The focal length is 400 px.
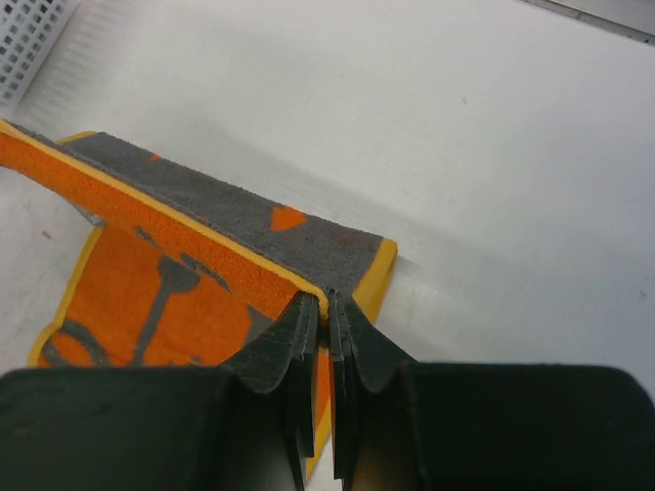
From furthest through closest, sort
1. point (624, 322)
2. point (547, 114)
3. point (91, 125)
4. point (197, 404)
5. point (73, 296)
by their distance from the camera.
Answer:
point (91, 125)
point (73, 296)
point (547, 114)
point (624, 322)
point (197, 404)

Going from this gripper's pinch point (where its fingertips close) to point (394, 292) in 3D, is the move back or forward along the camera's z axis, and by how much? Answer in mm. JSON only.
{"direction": "forward", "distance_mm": 143}

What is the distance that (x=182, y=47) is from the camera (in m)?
0.363

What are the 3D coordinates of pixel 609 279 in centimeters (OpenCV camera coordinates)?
(19.0, 2.4, 26.7)

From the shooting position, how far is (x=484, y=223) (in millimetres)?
288

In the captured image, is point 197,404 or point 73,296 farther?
point 73,296

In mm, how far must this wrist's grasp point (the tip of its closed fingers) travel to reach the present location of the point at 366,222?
163

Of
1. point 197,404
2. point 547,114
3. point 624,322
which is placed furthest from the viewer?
point 547,114

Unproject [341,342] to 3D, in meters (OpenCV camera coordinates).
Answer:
(0.004, 0.022, 0.092)

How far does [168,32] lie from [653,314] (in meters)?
0.446

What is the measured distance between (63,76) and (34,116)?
4.8 cm

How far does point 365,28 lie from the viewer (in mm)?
333

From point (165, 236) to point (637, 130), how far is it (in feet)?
1.039

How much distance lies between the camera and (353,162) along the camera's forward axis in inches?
12.38

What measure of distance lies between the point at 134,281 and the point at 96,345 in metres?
0.059

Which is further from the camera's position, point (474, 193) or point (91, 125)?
point (91, 125)

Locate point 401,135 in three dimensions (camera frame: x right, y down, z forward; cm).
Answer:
(5.9, -8.4, 31.1)

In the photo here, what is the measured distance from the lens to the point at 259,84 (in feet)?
1.122

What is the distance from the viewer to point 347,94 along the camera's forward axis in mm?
326

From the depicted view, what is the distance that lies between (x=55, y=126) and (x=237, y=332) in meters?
0.268

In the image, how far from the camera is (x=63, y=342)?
1.089ft

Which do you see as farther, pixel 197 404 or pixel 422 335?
pixel 422 335

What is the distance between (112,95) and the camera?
0.369 meters

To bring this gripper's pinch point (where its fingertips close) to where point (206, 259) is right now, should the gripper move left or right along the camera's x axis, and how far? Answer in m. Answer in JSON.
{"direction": "left", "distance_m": 0.047}

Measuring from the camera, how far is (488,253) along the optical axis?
284mm

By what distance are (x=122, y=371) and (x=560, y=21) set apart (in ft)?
1.246

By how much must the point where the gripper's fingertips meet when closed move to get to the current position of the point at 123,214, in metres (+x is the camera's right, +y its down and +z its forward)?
(-0.090, -0.032, 0.034)
